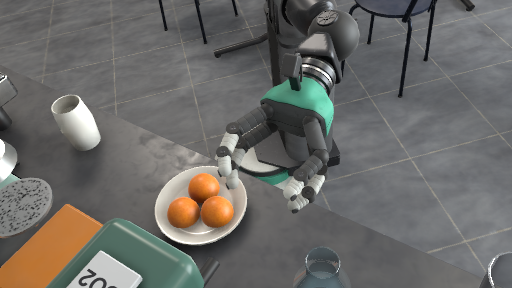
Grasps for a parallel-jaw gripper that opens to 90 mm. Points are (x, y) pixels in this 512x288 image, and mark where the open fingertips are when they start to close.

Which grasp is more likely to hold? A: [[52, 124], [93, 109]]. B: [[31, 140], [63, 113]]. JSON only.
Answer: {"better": "A", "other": "finger_hits_object"}

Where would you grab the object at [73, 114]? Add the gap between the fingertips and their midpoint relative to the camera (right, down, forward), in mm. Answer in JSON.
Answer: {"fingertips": [[51, 126], [92, 106]], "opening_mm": 88, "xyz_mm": [-381, -58, 892]}

